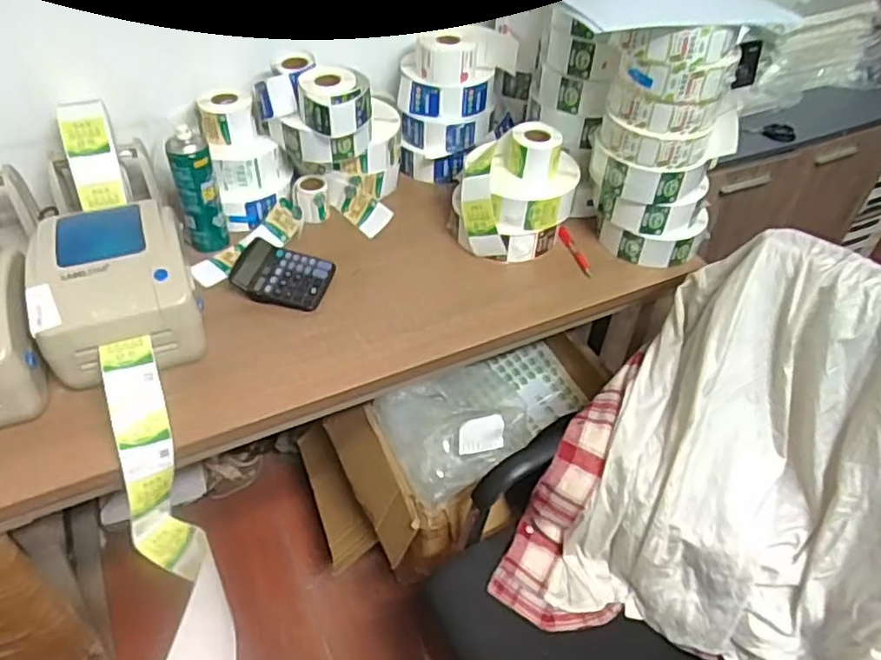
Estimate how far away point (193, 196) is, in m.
1.08
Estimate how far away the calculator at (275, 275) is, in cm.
110.5
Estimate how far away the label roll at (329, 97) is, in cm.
111.4
